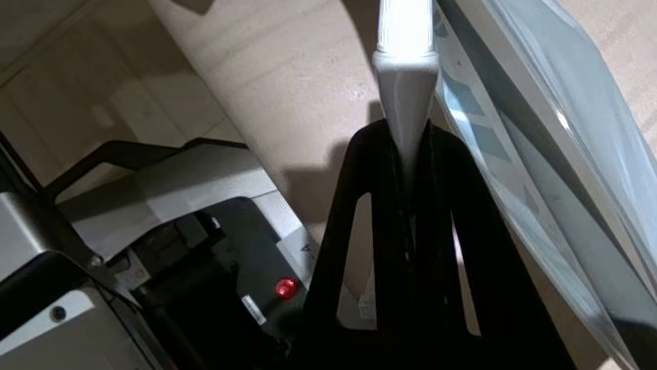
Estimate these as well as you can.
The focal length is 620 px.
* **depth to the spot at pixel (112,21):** 110.4 centimetres
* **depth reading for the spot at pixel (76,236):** 48.6 centimetres
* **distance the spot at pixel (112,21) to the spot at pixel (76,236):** 72.4 centimetres
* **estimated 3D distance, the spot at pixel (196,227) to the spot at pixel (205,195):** 6.2 centimetres
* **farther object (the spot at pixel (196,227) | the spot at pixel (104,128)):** The spot at pixel (104,128)
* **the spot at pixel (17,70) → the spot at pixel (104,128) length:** 19.7 centimetres
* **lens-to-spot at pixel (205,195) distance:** 81.9 centimetres
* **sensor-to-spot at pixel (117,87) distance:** 110.5 centimetres
